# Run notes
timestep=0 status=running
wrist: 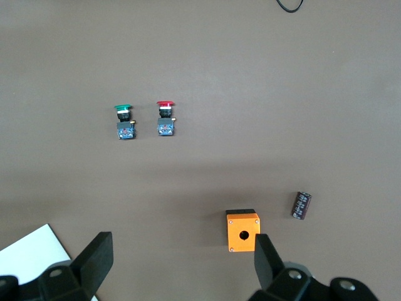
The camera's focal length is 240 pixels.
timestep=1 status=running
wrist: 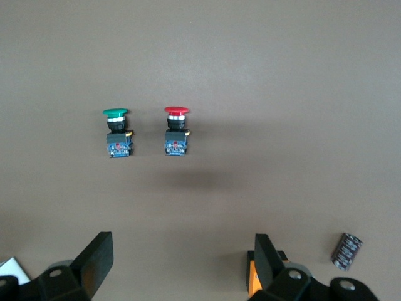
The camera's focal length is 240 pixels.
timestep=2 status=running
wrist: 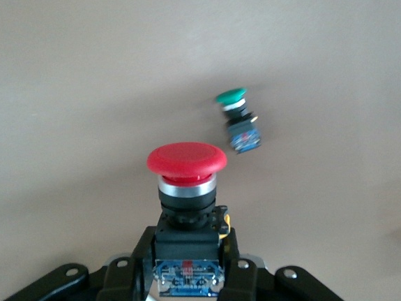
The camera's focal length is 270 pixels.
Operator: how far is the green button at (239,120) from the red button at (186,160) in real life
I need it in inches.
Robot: 8.8 inches.
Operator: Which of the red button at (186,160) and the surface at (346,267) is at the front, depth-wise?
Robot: The red button at (186,160).
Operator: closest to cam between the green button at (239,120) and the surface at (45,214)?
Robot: The green button at (239,120).
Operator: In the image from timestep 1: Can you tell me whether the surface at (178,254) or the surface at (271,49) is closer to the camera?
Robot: The surface at (271,49).
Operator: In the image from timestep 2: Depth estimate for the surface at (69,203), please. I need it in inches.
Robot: 16.7 inches.
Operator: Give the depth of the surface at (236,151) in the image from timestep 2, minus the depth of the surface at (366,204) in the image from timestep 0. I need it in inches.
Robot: -9.5 inches.
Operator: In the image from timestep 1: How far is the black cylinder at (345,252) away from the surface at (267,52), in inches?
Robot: 15.1 inches.
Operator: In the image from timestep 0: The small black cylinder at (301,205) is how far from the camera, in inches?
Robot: 22.7 inches.
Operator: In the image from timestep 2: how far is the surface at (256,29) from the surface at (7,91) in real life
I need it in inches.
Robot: 13.6 inches.
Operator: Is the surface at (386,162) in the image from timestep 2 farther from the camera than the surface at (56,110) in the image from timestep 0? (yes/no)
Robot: No.
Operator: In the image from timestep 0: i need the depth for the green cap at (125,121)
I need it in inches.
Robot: 22.0 inches.
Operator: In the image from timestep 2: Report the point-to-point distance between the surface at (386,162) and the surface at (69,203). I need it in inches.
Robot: 18.8 inches.
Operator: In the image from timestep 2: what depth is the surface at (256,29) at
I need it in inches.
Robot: 13.1 inches.
